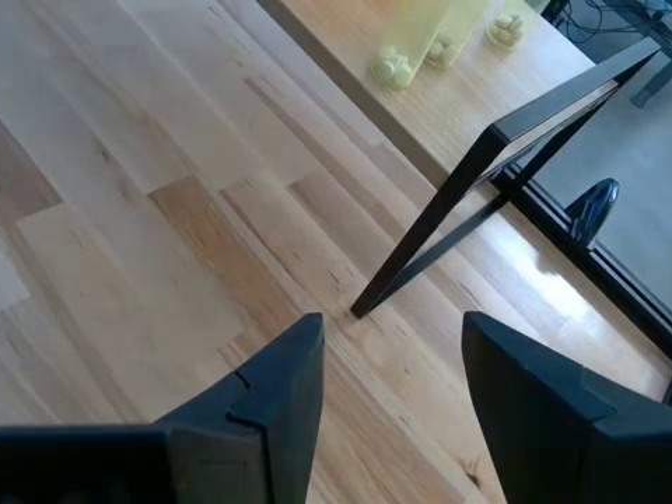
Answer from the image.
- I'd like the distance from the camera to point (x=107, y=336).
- Around 262 mm
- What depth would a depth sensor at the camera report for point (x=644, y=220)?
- Around 1832 mm
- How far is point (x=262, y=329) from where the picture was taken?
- Around 292 mm
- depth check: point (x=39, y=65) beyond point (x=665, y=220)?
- No
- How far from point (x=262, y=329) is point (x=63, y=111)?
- Around 214 mm
